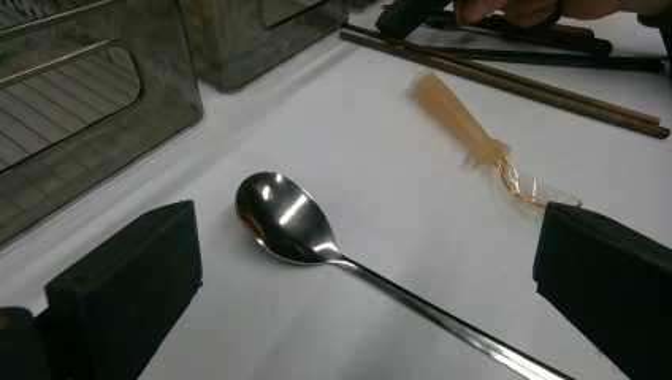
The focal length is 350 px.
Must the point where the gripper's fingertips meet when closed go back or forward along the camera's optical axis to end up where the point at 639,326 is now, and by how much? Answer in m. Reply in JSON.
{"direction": "back", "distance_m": 0.052}

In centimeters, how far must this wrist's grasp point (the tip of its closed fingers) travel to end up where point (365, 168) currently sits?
8.5

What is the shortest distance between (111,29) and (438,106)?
0.597ft

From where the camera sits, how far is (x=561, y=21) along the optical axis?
0.35m

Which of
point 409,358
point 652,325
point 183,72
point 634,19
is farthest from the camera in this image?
point 634,19

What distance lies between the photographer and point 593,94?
0.893 ft

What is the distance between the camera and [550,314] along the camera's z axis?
0.492ft

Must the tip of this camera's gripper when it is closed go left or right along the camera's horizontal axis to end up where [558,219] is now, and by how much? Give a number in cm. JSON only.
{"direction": "right", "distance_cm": 4.0}

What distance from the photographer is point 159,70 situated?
0.17 m

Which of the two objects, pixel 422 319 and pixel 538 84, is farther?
pixel 538 84

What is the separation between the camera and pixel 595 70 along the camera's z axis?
0.973ft

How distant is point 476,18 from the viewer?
258 mm

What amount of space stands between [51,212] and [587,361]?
0.24m

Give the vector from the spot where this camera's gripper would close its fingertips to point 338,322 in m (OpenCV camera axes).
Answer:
(-0.009, 0.046, 0.026)

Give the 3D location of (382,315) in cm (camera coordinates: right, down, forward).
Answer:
(1.9, 5.2, 14.3)

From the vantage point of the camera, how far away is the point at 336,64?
26.4 cm

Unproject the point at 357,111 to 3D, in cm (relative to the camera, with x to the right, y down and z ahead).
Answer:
(1.4, -5.2, 22.9)

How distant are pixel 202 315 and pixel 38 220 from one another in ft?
0.29

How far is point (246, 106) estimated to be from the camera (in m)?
0.22

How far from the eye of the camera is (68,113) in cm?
19.9

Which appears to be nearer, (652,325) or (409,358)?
(652,325)

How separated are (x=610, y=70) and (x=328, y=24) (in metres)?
0.25

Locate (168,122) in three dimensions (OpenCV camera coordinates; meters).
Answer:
(-0.091, -0.037, 0.187)

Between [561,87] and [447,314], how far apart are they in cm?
22.9

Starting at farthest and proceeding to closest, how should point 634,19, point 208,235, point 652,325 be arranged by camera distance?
1. point 634,19
2. point 208,235
3. point 652,325

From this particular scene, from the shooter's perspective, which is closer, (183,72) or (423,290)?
(423,290)

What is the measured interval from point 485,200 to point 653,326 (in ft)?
0.43
